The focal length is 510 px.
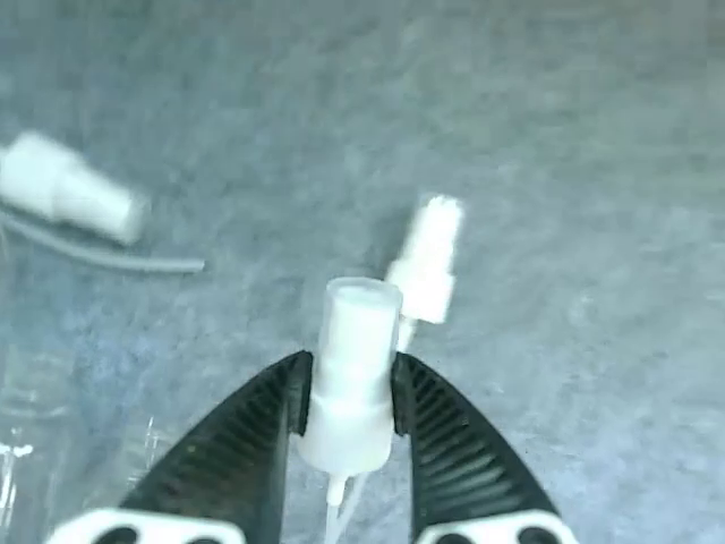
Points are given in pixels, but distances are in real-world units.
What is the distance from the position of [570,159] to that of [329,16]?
0.101m

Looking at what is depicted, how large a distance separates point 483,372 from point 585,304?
4.5 cm

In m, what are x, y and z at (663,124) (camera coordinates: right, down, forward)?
(0.104, -0.054, 0.186)

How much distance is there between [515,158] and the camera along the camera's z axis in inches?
7.33

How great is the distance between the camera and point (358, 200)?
0.186 metres

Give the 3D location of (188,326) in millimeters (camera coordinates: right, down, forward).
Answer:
(-69, 20, 188)

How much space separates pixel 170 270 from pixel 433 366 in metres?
0.103

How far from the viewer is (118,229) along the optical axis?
0.175 m

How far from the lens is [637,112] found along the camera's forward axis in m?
0.186

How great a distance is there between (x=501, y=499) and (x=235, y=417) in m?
0.052

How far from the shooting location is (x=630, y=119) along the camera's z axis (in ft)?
0.610

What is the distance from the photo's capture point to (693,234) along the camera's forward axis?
7.44 inches

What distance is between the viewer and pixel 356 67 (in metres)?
0.183

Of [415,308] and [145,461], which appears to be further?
[145,461]

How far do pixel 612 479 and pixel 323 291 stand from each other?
0.425 feet

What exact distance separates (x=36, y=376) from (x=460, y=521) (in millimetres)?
176

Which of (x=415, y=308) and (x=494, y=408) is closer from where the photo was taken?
(x=415, y=308)

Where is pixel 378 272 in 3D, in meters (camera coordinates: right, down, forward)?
(0.001, 0.000, 0.188)

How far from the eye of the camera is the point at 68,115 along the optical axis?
183mm

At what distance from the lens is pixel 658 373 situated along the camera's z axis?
0.192 m
